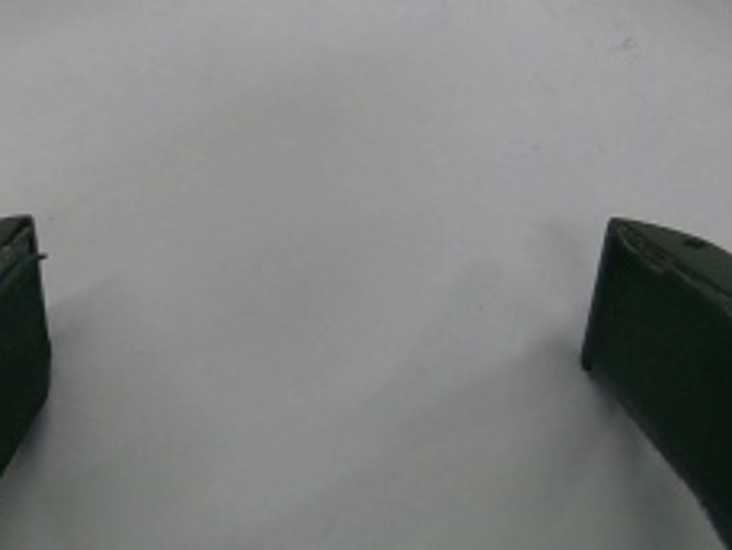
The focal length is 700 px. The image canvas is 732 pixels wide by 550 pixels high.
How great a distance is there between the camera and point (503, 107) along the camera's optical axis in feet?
0.431

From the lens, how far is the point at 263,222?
11.4 centimetres

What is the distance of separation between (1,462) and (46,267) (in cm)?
3.9

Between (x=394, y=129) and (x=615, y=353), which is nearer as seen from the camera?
(x=615, y=353)

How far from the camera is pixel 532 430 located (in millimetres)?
104

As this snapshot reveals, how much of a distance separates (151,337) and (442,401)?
44 millimetres

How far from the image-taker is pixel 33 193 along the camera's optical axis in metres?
0.110

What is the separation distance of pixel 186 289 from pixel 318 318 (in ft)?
0.069

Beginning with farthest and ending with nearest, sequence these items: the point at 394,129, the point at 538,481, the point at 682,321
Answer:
1. the point at 394,129
2. the point at 538,481
3. the point at 682,321

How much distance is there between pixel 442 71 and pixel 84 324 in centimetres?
8.0

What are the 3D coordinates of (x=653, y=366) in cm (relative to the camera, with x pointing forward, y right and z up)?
(7.9, 3.0, -1.0)

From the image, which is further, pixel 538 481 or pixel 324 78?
pixel 324 78

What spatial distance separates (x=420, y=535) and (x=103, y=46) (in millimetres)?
102

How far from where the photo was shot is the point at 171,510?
0.092m

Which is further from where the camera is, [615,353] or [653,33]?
[653,33]

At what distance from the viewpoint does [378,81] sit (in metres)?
0.131

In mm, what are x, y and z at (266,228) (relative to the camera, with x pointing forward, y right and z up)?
(113, -17, 8)

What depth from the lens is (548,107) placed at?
133 mm

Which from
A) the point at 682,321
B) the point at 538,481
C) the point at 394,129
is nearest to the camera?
the point at 682,321

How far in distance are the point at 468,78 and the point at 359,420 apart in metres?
0.069

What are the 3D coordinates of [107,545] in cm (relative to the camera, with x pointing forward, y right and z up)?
(8.8, -3.4, -3.6)

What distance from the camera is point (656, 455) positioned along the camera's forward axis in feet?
0.344

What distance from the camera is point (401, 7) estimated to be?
0.140 meters
